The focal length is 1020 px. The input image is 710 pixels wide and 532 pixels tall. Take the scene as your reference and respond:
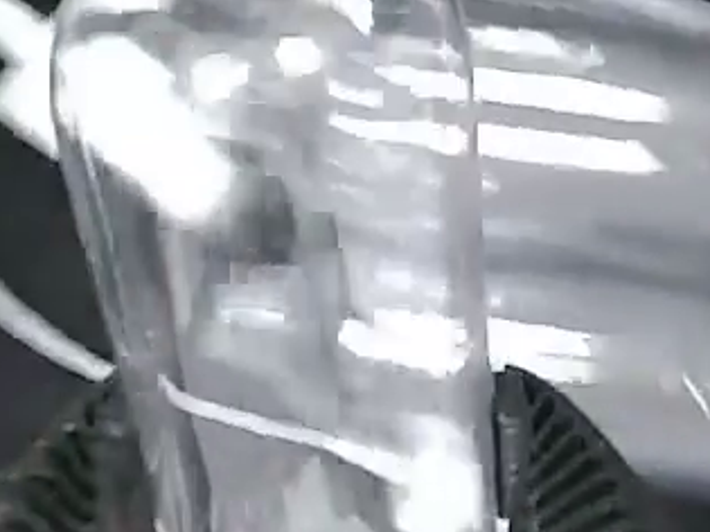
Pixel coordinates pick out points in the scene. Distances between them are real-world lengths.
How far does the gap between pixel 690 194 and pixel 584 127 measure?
0.022 meters

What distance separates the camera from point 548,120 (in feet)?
0.546

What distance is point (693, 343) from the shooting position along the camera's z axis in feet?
0.603

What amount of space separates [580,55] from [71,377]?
4.59 inches

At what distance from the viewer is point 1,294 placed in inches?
7.86

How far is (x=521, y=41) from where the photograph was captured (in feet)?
0.541

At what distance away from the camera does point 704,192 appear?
0.171 m

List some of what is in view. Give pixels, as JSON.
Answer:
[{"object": "clear bottle", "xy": [294, 262]}]

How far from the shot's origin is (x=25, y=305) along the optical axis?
201mm

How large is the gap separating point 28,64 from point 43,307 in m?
0.048

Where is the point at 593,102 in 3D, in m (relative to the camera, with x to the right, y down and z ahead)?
(0.039, -0.027, 0.166)

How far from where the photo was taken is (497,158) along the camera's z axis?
0.168 m

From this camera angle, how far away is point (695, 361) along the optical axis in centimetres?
18.4

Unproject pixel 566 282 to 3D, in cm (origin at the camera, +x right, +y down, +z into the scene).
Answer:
(3.8, 0.3, 18.2)
